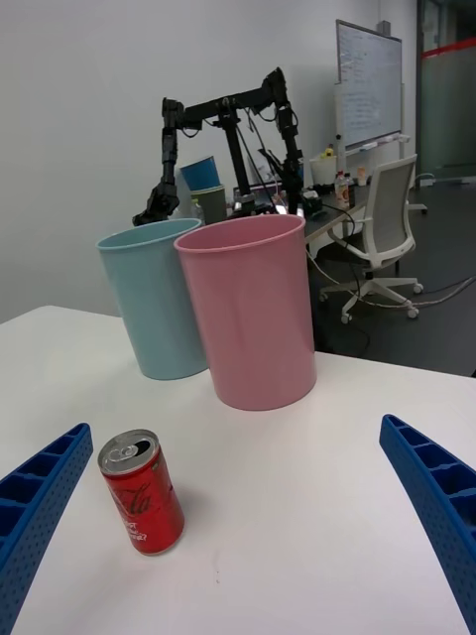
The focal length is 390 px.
Compute the depth of the point at column 218, row 433 in camera coordinates. Reply in plain English.
The point at column 218, row 433 is at a depth of 19.1 inches.
Compute the depth of the point at column 349, row 33 in camera coordinates. Reply in plain English.
The point at column 349, row 33 is at a depth of 120.1 inches.
Compute the depth of the point at column 140, row 605 in camera coordinates. Reply in plain English.
The point at column 140, row 605 is at a depth of 12.2 inches.
Compute the depth of the point at column 161, row 600 in camera coordinates. Reply in plain English.
The point at column 161, row 600 is at a depth of 12.3 inches.
Compute the depth of the point at column 297, row 223 in camera coordinates. Reply in plain English.
The point at column 297, row 223 is at a depth of 19.6 inches.
Compute the depth of the point at column 59, row 596 in camera coordinates. Reply in plain English.
The point at column 59, row 596 is at a depth of 13.0 inches.
From where this photo was taken, how far away is the point at column 236, row 199? Reply in plain English.
Looking through the camera, the point at column 236, row 199 is about 43.7 inches away.
